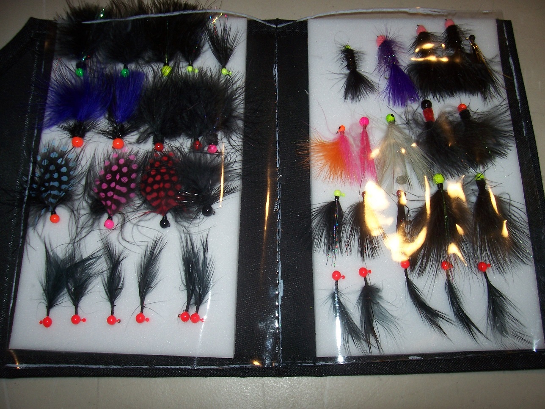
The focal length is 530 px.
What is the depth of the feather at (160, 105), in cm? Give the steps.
Endpoints: (159, 74), (154, 145)
Actual size ≈ 4.6 cm
Size in pixels = √((159 - 154)² + (145 - 74)²) = 71 px
Depth = focal length · actual size / size in pixels = 530 · 4.6 / 71 = 34.3 cm
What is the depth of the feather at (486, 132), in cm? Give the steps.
Endpoints: (484, 111), (484, 167)
Actual size ≈ 3.6 cm
Size in pixels = 167 - 111 = 56 px
Depth = focal length · actual size / size in pixels = 530 · 3.6 / 56 = 34.1 cm
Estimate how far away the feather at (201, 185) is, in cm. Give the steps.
Endpoints: (194, 151), (194, 219)
Actual size ≈ 4.3 cm
Size in pixels = 219 - 151 = 68 px
Depth = focal length · actual size / size in pixels = 530 · 4.3 / 68 = 33.5 cm
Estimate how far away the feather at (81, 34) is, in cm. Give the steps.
Endpoints: (91, 3), (78, 75)
Actual size ≈ 4.9 cm
Size in pixels = √((91 - 78)² + (75 - 3)²) = 73 px
Depth = focal length · actual size / size in pixels = 530 · 4.9 / 73 = 35.6 cm
